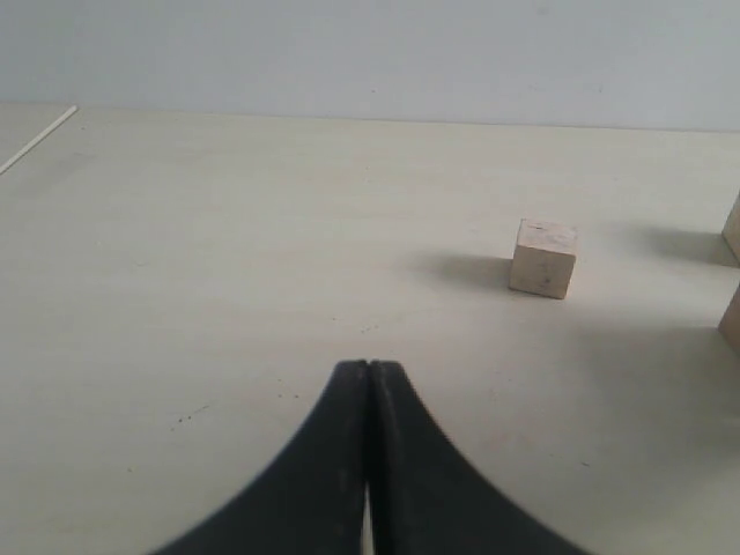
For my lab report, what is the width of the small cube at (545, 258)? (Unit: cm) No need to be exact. about 4 cm
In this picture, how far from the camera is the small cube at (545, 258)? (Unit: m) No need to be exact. about 0.39 m
